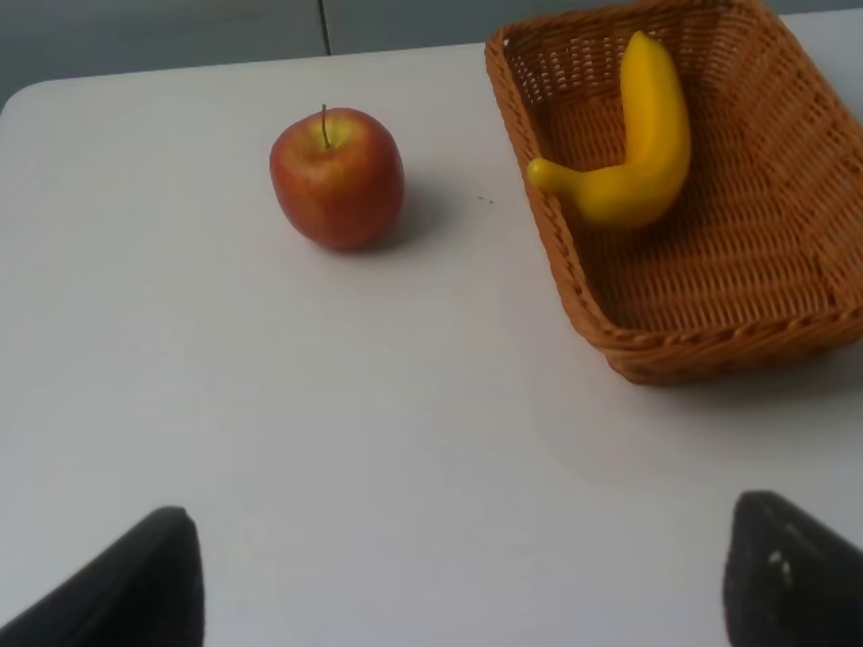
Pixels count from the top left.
What would you say the width of the red apple near (339, 179) is? In centimetres, please. Around 7.7 centimeters
Which one is more distant from the lens: the woven brown basket near (755, 339) or the red apple near (339, 179)? The red apple
For this image, determine the depth of the yellow banana near (634, 135). In centimetres, please. Around 49.9 centimeters
